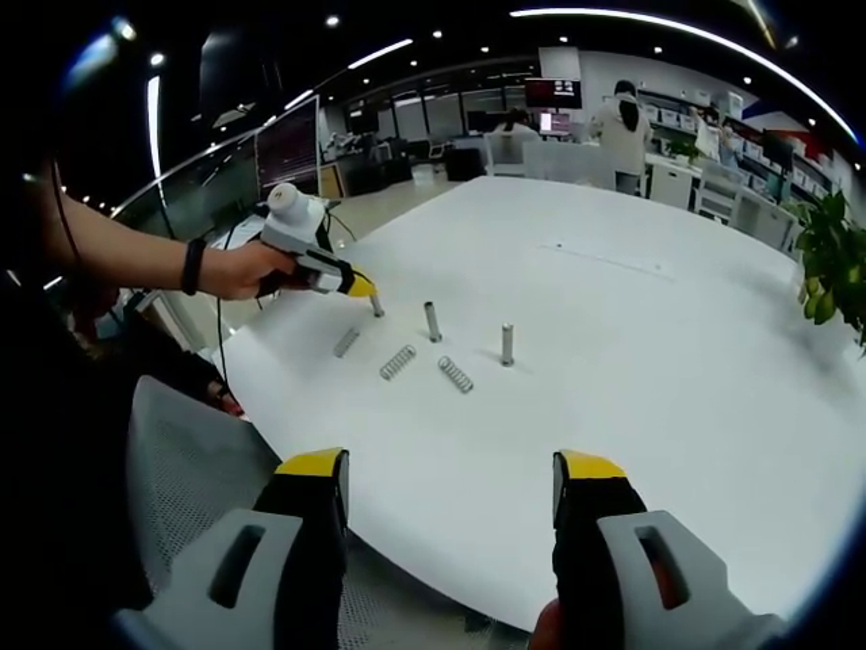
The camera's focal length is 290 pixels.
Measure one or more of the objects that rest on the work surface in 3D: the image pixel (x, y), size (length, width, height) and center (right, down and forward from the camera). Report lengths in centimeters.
metal cylindrical peg: [506, 359], [1.2, 0.6, 5.5], [8.4, 2.6, 31.3] cm

